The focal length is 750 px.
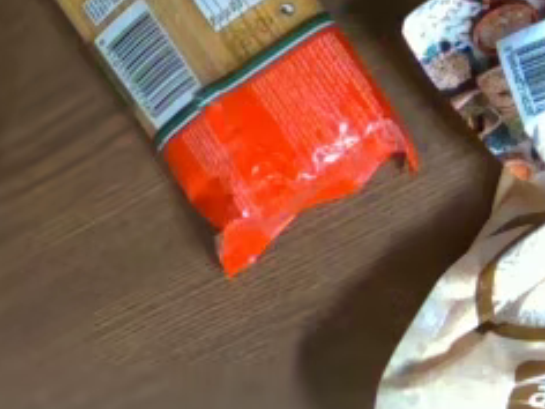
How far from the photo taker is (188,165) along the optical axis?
0.289m

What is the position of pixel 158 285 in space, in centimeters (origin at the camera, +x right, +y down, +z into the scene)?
(-5.0, 3.5, 32.3)

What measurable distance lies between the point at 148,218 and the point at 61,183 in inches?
1.69

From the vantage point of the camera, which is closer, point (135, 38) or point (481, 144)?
point (135, 38)

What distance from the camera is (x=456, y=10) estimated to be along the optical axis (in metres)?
0.276

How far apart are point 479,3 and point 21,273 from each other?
218 millimetres

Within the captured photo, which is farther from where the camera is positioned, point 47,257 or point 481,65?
point 47,257

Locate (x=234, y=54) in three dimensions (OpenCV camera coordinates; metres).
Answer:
(-0.015, -0.056, 0.279)

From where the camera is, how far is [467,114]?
28.7 centimetres

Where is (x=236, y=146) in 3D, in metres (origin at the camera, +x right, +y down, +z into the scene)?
(-0.014, -0.022, 0.281)

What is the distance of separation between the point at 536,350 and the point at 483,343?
0.017m

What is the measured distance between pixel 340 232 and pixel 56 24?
0.497ft

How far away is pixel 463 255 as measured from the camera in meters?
0.291

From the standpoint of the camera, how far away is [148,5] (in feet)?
0.922

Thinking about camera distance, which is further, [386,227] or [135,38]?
[386,227]

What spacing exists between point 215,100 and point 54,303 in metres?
0.123

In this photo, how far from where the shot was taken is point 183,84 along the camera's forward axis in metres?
0.282

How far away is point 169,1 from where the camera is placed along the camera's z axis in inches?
11.01

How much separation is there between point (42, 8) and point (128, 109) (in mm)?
60

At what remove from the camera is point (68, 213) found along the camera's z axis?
0.324 m

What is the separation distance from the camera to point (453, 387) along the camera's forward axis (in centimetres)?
27.9
